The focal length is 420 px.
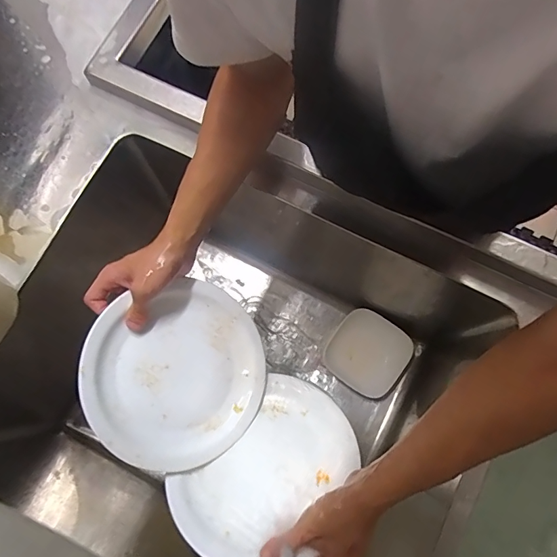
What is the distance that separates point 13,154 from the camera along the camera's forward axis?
59.8 centimetres

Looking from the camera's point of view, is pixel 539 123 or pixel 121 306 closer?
pixel 539 123

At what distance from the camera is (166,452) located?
0.493 m

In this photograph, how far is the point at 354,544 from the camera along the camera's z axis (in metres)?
0.414

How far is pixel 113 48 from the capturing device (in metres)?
0.601

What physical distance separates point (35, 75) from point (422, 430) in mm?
717

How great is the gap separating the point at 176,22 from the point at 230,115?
0.142 m

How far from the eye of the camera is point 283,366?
879mm

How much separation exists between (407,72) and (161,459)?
0.464m

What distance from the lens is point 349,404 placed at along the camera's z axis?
2.849ft

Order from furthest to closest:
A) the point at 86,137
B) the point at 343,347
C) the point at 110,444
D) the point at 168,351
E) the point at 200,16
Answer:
the point at 343,347 > the point at 86,137 > the point at 168,351 > the point at 110,444 > the point at 200,16

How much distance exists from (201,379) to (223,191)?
24.1cm

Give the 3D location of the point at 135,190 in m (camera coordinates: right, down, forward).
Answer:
(-0.227, -0.140, 0.660)

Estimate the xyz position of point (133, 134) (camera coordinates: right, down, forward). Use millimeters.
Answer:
(-211, -210, 610)

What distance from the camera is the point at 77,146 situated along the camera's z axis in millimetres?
607

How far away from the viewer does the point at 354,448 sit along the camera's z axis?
0.507 metres

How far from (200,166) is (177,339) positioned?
0.218 metres

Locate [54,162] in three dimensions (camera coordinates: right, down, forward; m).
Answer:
(-0.322, -0.167, 0.598)

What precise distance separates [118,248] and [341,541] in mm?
536

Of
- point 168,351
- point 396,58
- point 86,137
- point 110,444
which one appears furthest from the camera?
point 86,137

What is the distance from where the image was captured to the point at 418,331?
860mm

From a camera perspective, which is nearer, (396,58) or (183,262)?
(396,58)

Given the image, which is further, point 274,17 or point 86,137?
point 86,137
